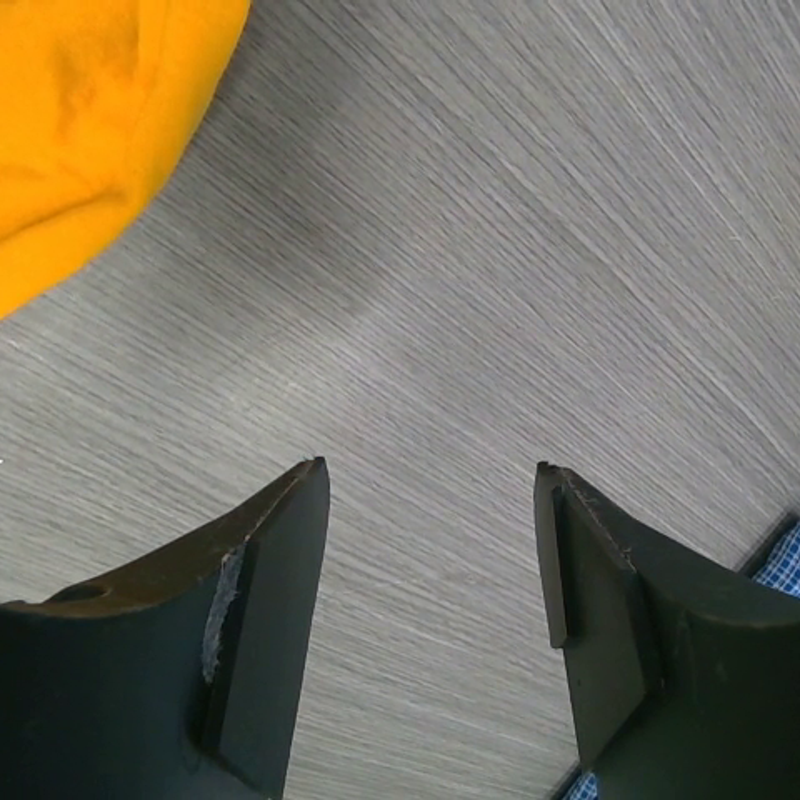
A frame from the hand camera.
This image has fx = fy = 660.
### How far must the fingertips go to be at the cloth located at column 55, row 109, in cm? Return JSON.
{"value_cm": 11.7}

